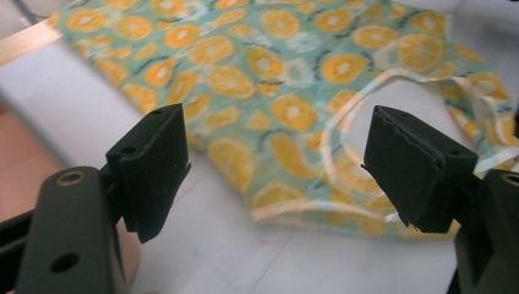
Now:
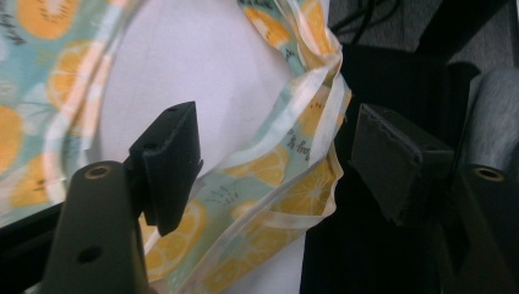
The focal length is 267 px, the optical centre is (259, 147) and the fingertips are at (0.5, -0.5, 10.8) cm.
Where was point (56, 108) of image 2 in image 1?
[331, 114]
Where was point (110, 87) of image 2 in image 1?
[359, 115]
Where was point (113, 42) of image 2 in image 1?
[367, 95]
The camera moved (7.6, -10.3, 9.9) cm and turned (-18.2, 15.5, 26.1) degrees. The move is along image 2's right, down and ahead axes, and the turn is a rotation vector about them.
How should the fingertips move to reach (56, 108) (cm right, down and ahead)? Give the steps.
Match in image 1: (331, 114)
Lens distortion: small
Corrected for the turn = (331, 114) rotated by (18.2, -15.5, -26.1) degrees = (219, 11)
Disparity in x = 219 - 56 = 163 px
Pixels from centre = 219 - 259 = -40 px
Depth = (focal length × move right - pixels from centre × move ahead) / disparity = (267 × 7.6 - (-40) × 9.9) / 163 = (2029.2 - (-396)) / 163 = 2425.2 / 163 = 14.9 cm
Right of the camera ≈ -11.5 cm
Down from the camera ≈ -2.2 cm
From the fingertips = (right, down, depth) - fingertips = (-11.5, -2.2, 14.9) - (0.5, -0.5, 10.8) = (-12.0, -1.7, 4.1) cm
Between the fingers? no
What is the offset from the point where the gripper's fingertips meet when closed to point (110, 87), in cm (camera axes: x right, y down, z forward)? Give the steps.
Match in image 1: (359, 115)
Lens distortion: small
Corrected for the turn = (359, 115) rotated by (18.2, -15.5, -26.1) degrees = (246, 1)
Disparity in x = 246 - 110 = 136 px
Pixels from centre = 246 - 259 = -13 px
Depth = (focal length × move right - pixels from centre × move ahead) / disparity = (267 × 7.6 - (-13) × 9.9) / 136 = (2029.2 - (-128.7)) / 136 = 2157.9 / 136 = 15.9 cm
Right of the camera = (x - centre x) × depth / focal length = (110 - 259) × 15.9 / 267 = -8.9 cm
Down from the camera = (y - centre y) × depth / focal length = (87 - 147) × 15.9 / 267 = -3.6 cm
From the fingertips = (right, down, depth) - fingertips = (-8.9, -3.6, 15.9) - (0.5, -0.5, 10.8) = (-9.4, -3.1, 5.1) cm
Between the fingers? no
